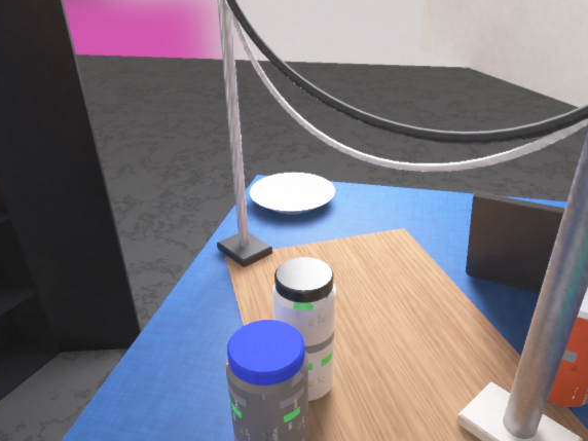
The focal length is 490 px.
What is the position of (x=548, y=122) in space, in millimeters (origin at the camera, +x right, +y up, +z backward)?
(180, 69, -350)

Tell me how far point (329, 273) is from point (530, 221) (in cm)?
25.0

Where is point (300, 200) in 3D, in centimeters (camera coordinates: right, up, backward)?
(1.2, 3.6, -90.9)

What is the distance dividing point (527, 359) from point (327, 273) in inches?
7.35

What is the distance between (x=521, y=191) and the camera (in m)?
2.36

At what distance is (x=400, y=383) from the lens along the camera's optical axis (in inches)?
21.05

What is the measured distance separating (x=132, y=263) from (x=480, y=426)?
1.64 meters

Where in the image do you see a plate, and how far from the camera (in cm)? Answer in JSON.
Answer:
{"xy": [292, 192], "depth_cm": 93.9}

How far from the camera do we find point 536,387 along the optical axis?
0.42 meters

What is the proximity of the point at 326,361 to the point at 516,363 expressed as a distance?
0.23 m

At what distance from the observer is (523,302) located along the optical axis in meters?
0.65

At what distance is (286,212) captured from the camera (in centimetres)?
85.9

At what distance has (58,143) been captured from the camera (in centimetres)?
116.5

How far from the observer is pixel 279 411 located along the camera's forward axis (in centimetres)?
39.6

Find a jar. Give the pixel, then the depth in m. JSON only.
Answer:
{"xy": [268, 396], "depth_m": 0.385}

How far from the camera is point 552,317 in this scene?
388 millimetres
